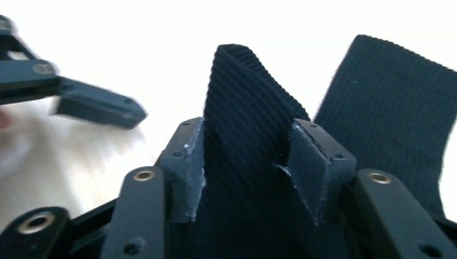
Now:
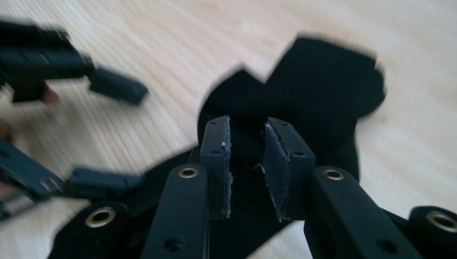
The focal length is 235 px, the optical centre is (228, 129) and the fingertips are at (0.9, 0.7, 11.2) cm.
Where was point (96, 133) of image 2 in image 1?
[69, 165]
